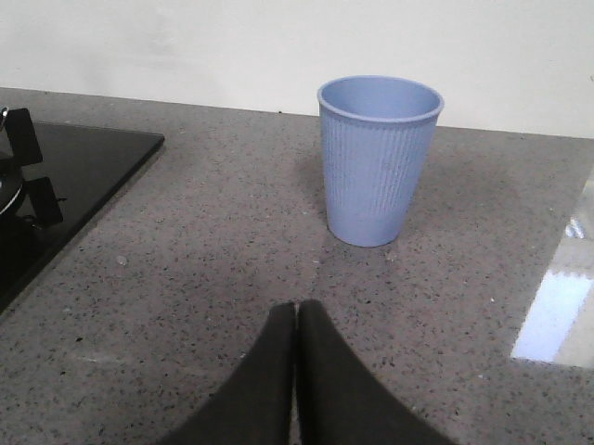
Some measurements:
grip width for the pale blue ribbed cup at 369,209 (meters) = 0.07
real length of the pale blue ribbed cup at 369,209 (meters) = 0.12
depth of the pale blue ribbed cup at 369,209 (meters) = 0.31
